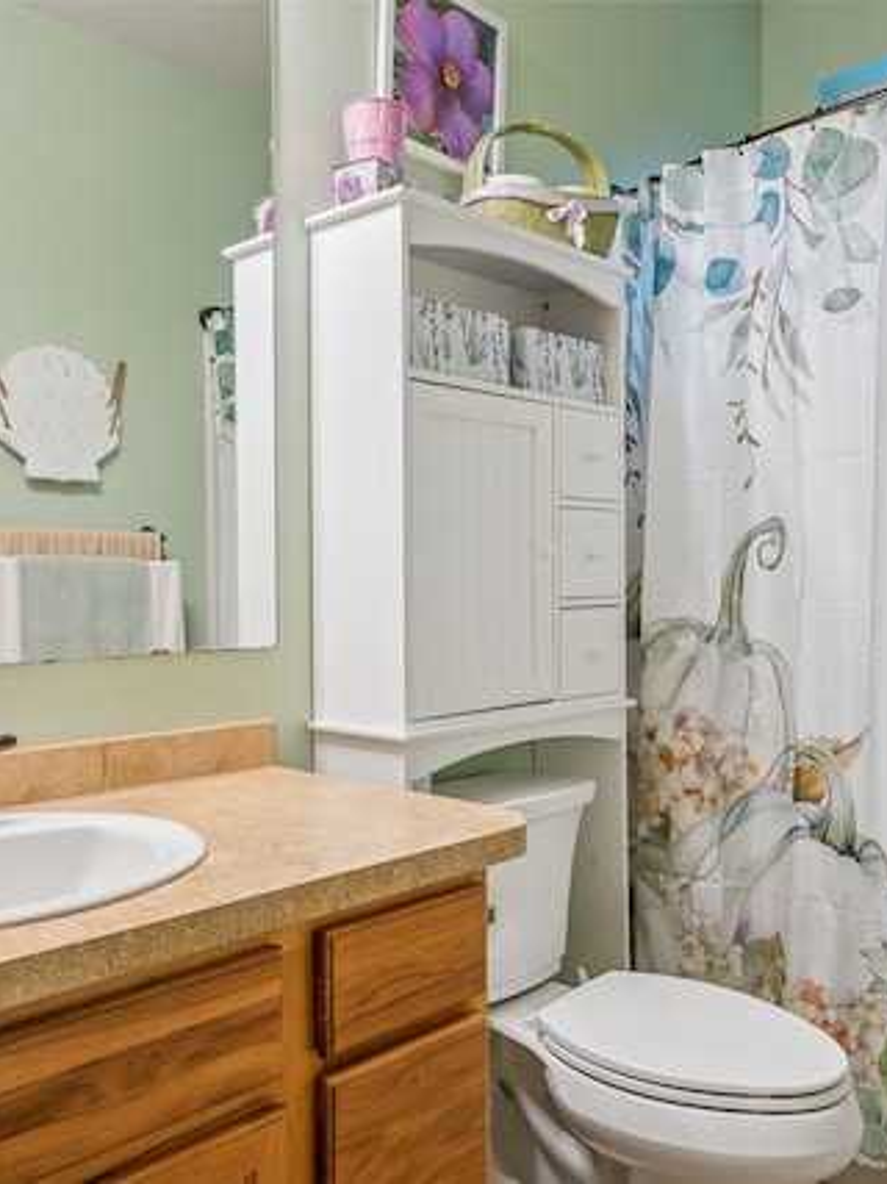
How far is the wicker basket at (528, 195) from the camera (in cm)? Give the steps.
Opposite edges: (467, 159), (619, 214)
Real span ≈ 28.2 cm
Span in pixels = √((619 − 467)² + (214 − 159)²) = 162 px
Focal length ≈ 1050 px
Distance from the camera = focal length × real span / span in pixels = 1050 × 28.2 / 162 = 182.8 cm
